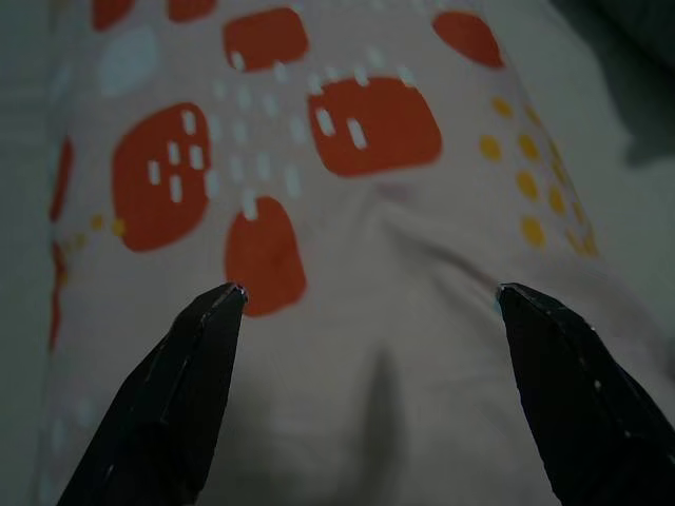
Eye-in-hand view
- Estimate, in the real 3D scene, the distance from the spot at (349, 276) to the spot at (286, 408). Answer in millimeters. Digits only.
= 67
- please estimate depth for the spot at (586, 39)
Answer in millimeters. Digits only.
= 409
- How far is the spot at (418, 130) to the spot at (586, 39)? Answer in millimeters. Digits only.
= 302
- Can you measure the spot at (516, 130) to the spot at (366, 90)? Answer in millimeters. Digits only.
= 87
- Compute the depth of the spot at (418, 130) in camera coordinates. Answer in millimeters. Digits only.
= 227
